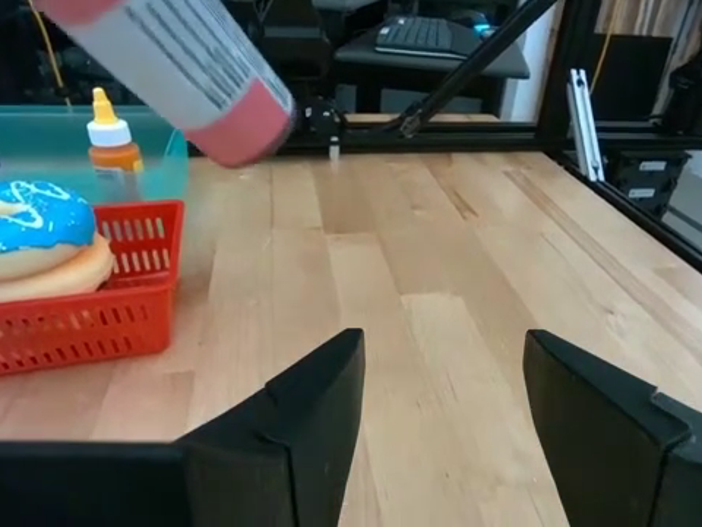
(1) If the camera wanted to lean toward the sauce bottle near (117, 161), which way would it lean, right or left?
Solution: left
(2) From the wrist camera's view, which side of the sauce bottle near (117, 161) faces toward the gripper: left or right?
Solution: right
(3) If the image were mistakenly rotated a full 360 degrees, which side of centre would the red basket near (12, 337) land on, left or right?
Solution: left
